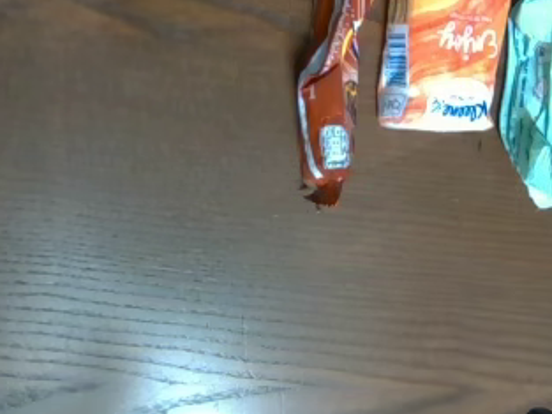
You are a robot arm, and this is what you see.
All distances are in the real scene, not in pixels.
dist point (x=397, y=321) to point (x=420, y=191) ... 0.075 m
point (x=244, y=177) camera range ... 0.295 m
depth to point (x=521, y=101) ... 0.286 m
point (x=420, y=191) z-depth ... 0.316 m
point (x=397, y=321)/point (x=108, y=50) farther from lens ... point (x=397, y=321)
